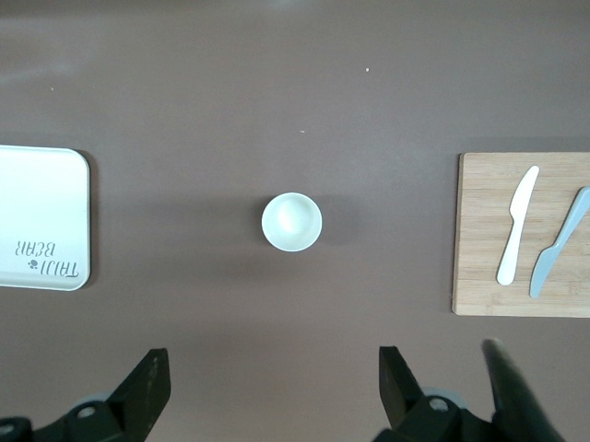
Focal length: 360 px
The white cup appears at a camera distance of 0.495m.
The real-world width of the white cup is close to 0.077m.
